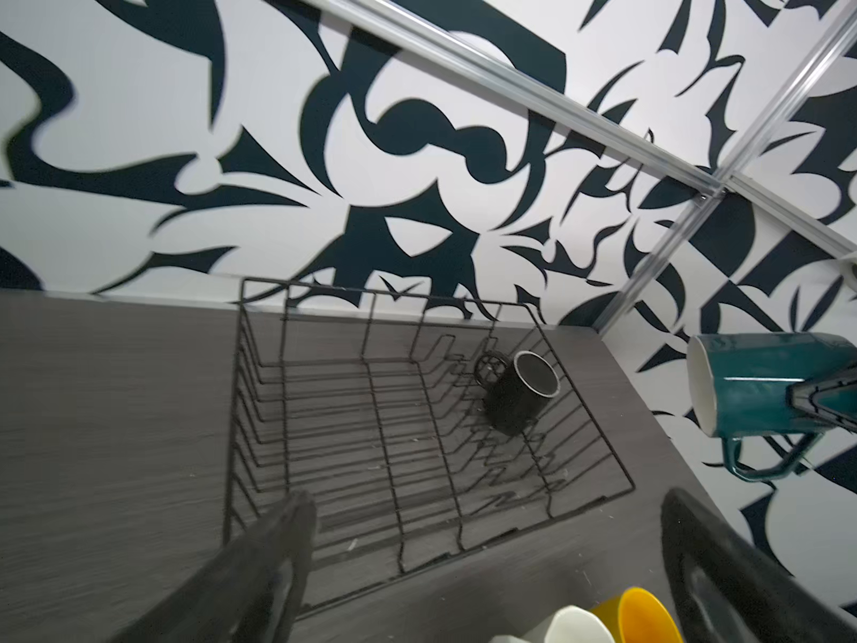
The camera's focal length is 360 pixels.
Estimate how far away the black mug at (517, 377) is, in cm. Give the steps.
Physical span: about 11.6 cm
Edge pixels: (484, 411), (539, 356)
Span in the image = sqrt((539 - 484)^2 + (411 - 356)^2) = 78 px
Depth = focal length * physical span / span in the image = 360 * 11.6 / 78 = 53.5 cm
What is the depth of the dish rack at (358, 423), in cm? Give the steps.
Physical span: about 40.9 cm
Edge pixels: (344, 288), (446, 561)
Span in the image = sqrt((446 - 344)^2 + (561 - 288)^2) = 291 px
Depth = focal length * physical span / span in the image = 360 * 40.9 / 291 = 50.6 cm
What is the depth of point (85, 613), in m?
0.271
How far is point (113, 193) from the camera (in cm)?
39.4
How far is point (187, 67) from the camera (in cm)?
35.9
